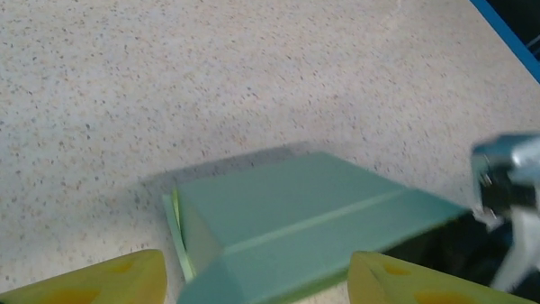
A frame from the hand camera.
jaw tip to the paper box at [297, 225] distance: 120 millimetres
